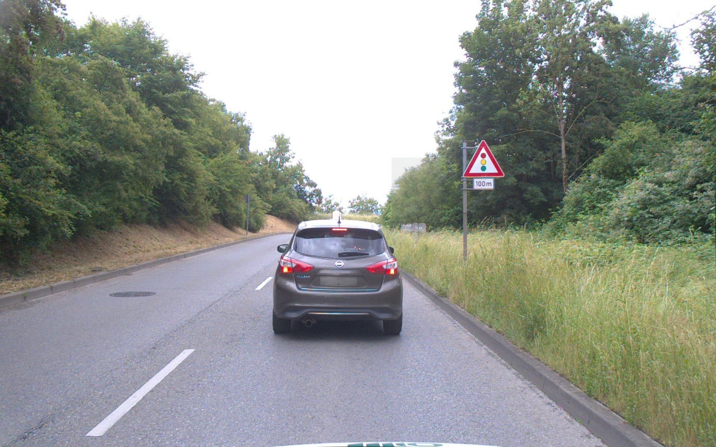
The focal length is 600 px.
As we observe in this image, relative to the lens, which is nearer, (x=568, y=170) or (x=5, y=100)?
(x=5, y=100)

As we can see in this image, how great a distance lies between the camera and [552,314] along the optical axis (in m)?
6.73

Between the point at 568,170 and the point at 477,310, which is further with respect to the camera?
the point at 568,170

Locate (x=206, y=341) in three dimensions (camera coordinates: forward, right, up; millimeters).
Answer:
(7568, -1976, -1464)

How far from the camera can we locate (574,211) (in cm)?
2346

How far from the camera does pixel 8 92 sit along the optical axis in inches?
540

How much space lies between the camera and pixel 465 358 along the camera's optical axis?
6.84 m

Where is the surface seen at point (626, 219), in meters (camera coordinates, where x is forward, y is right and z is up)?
(17.50, 7.64, -0.01)

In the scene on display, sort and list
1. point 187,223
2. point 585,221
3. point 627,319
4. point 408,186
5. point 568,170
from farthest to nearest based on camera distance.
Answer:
point 187,223 → point 568,170 → point 408,186 → point 585,221 → point 627,319

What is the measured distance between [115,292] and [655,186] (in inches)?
560

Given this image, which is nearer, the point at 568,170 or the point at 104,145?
the point at 104,145

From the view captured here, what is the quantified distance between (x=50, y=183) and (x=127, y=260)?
4.57 meters

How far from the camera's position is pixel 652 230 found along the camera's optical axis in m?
16.2

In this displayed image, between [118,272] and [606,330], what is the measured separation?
492 inches

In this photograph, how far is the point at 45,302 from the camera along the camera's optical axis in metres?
10.5

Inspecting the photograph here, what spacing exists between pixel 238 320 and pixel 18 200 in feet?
21.4

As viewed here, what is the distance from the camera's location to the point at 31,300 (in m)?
10.5

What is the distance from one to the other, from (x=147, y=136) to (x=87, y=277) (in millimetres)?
6441

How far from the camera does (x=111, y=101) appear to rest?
60.3 feet

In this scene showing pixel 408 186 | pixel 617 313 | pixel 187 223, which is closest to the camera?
pixel 617 313

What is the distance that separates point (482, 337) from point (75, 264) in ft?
39.1

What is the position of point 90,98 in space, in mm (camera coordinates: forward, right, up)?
(16958, -7709, 3257)

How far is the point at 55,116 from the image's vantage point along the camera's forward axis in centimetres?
1453
